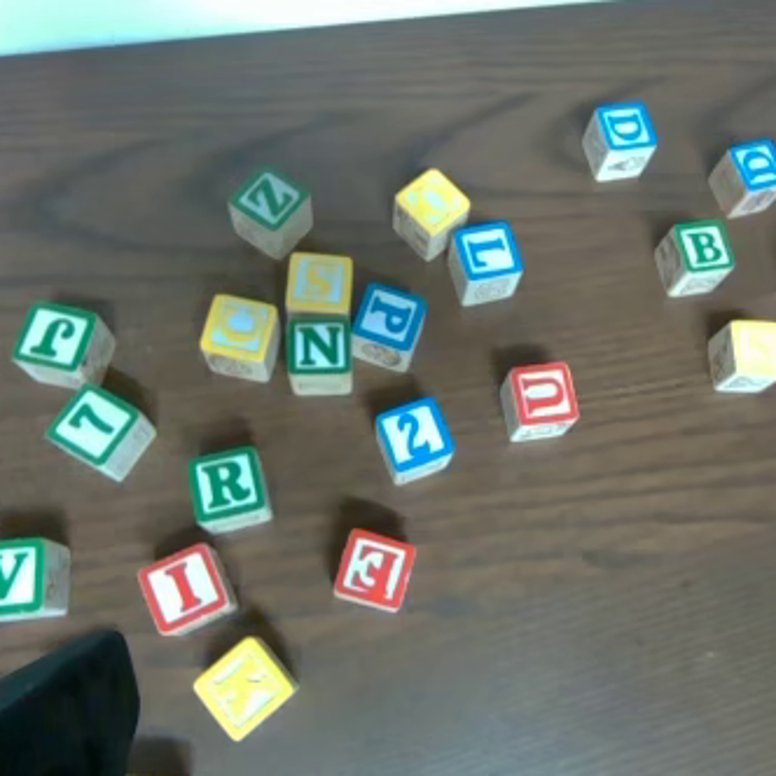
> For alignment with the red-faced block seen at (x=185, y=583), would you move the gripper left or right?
Left.
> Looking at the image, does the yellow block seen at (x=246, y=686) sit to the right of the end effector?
No.
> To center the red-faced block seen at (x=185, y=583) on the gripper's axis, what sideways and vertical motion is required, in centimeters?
13.0 centimeters left, then 13.5 centimeters down.
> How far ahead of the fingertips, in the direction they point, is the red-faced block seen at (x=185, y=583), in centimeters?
Approx. 18.3 centimeters.
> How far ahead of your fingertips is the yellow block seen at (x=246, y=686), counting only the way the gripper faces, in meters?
Approx. 0.159 meters.
